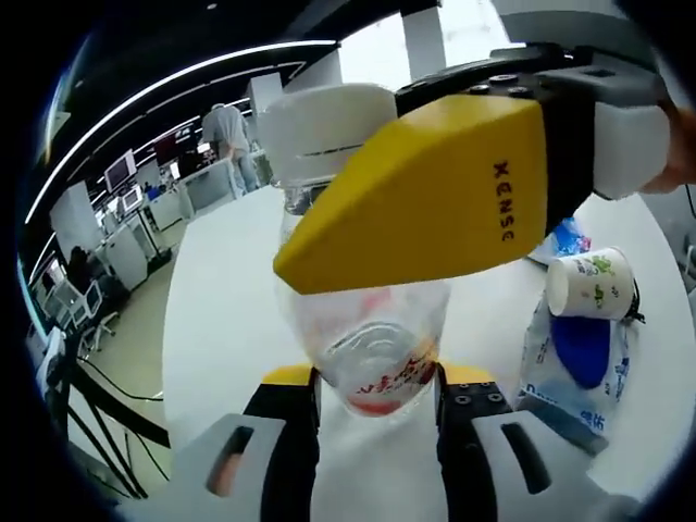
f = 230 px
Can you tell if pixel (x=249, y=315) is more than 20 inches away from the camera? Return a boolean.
false
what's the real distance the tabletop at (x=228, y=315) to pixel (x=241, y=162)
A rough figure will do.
89 inches
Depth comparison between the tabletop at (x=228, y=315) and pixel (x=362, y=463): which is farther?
the tabletop at (x=228, y=315)
